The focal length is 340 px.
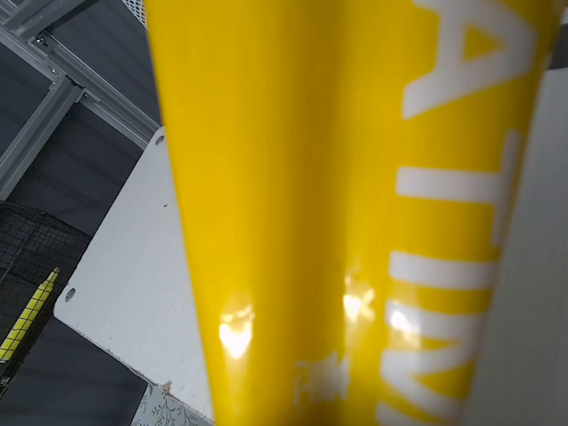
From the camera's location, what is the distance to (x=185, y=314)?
0.229 meters

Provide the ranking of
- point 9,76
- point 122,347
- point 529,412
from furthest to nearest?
point 9,76 > point 122,347 > point 529,412

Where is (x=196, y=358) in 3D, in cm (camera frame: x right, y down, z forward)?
(-4.9, 7.9, 20.5)

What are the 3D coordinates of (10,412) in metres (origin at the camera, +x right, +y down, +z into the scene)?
(-0.454, 0.318, 0.637)

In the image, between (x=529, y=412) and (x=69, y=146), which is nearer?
(x=529, y=412)

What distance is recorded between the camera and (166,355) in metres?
0.221

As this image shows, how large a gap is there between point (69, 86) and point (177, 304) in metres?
0.588

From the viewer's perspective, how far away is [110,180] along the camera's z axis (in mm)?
743

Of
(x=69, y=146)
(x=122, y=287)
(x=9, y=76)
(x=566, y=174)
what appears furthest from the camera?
(x=69, y=146)

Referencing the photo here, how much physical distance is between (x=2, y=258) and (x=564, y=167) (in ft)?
2.431

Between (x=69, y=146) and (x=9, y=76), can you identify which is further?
(x=69, y=146)

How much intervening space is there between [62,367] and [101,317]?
1.701 ft

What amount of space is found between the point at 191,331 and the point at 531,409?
0.593ft

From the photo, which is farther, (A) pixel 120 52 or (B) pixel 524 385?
(A) pixel 120 52

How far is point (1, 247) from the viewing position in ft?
1.995

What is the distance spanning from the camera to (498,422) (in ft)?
0.347

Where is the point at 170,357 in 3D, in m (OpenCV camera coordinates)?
(-0.067, 0.083, 0.219)

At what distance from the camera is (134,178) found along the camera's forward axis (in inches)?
14.67

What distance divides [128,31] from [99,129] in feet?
0.816

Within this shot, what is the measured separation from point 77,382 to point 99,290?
52.7 cm

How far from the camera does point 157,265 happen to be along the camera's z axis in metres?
0.273

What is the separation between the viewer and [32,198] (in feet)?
2.134

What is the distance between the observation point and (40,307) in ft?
1.708
